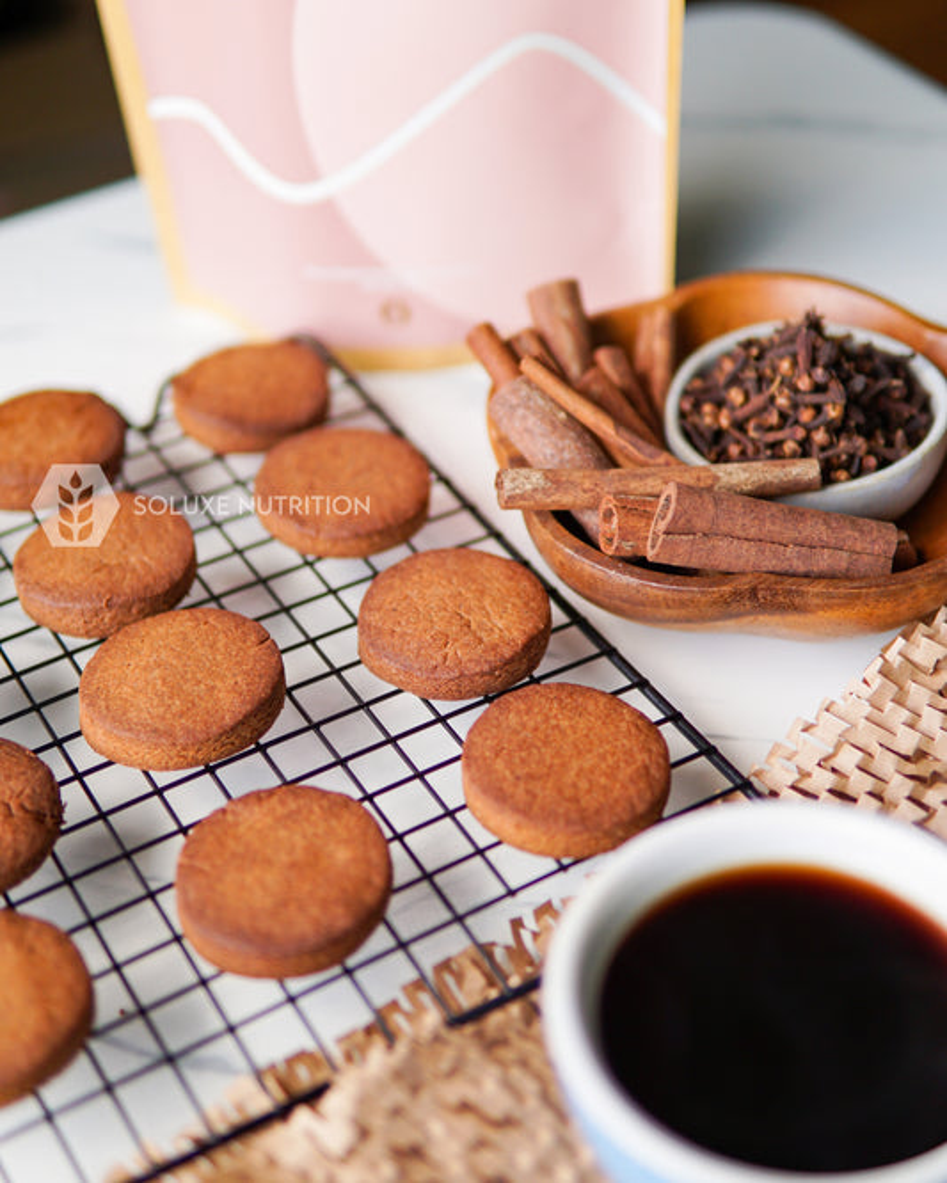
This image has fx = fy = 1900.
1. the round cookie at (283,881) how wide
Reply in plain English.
5.1 centimetres wide.
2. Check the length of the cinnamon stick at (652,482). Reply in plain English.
8.7 centimetres.
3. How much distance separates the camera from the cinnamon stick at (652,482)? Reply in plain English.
I'd estimate 51.3 centimetres.
